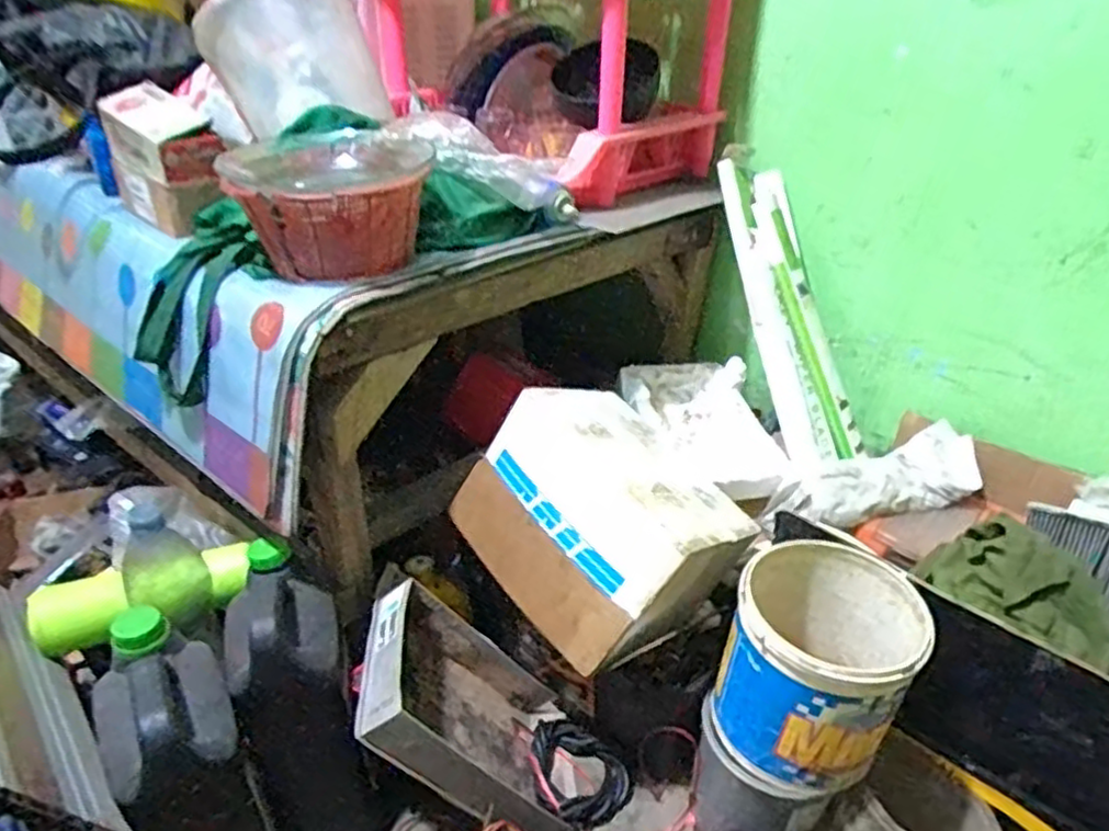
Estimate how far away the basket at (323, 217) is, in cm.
77.4
